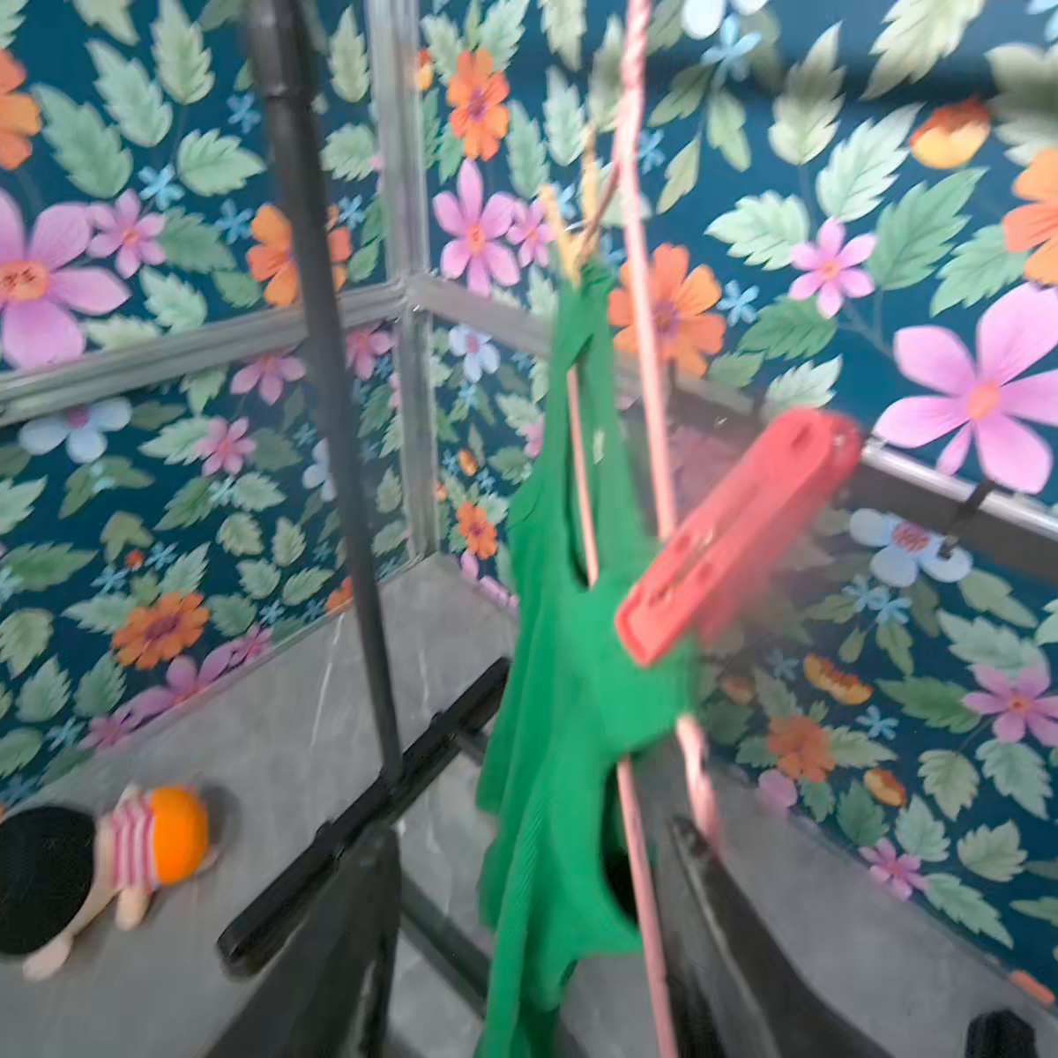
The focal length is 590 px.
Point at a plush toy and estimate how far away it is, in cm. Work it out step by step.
Location: (60, 861)
Endpoints: (53, 806), (125, 929)
Span in pixels = √((125 - 53)² + (929 - 806)²) = 143 px
Physical span ≈ 13.1 cm
Distance = focal length · physical span / span in pixels = 590 · 13.1 / 143 = 54.0 cm
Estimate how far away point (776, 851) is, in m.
0.638
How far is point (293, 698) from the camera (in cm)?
75.7
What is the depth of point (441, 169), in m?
0.655
